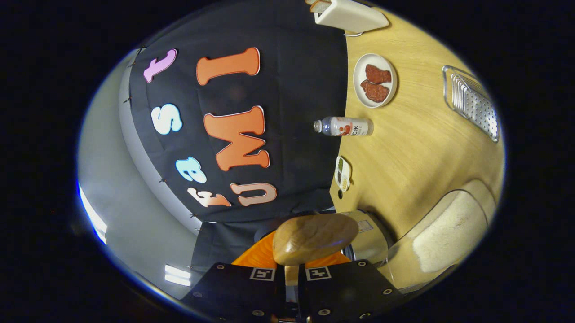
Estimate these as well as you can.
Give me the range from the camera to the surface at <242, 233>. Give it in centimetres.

115.8 centimetres

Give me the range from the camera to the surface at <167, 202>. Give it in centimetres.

110.1 centimetres

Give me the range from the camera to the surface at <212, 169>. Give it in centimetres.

78.2 centimetres

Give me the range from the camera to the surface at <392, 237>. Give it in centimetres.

30.7 centimetres

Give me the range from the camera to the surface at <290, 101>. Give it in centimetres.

58.4 centimetres

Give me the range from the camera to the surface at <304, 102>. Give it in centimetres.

59.2 centimetres

